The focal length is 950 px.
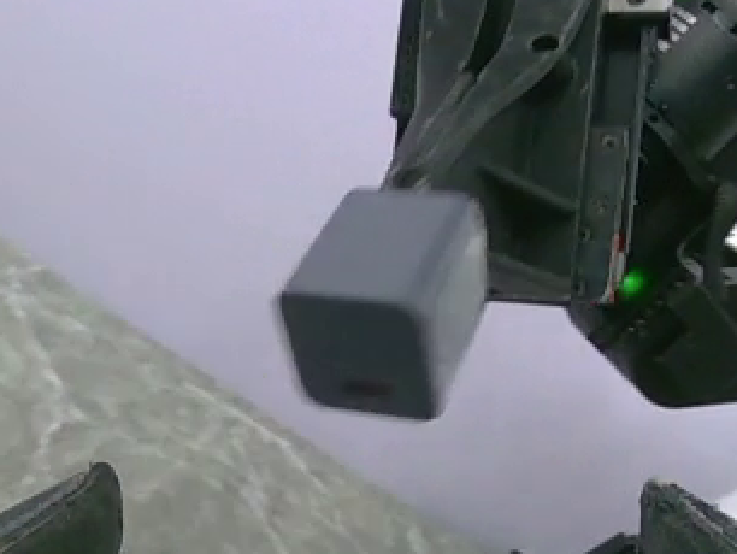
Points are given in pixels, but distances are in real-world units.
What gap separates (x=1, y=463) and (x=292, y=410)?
0.314 m

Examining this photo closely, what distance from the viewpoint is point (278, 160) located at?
0.810 metres

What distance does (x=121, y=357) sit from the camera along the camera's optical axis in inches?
30.09

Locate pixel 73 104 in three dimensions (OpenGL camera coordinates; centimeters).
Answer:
(-25.7, 14.8, -85.8)

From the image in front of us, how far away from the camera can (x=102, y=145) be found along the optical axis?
0.854m

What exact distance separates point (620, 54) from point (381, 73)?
50.7cm

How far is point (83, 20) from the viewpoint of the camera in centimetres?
84.8

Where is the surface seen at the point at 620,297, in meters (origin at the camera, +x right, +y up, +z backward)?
(0.099, -0.008, -0.367)

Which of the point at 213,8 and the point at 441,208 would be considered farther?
the point at 213,8

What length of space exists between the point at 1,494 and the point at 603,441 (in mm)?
469

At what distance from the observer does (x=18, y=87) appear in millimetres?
873

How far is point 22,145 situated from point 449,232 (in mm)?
785

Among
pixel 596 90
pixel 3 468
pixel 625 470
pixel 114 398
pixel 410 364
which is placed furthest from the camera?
pixel 625 470

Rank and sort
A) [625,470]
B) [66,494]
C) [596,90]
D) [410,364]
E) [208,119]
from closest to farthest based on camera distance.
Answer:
[66,494]
[410,364]
[596,90]
[625,470]
[208,119]

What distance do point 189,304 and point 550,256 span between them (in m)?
0.622

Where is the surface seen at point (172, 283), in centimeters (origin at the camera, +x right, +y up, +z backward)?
(-17.2, -0.7, -84.7)

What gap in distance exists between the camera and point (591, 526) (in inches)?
30.79

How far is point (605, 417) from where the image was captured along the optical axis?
0.766m

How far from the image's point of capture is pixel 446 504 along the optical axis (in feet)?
2.645

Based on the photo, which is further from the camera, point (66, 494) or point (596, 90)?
point (596, 90)

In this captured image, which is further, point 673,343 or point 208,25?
point 208,25

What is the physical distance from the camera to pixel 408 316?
155 mm

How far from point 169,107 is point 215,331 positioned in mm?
195
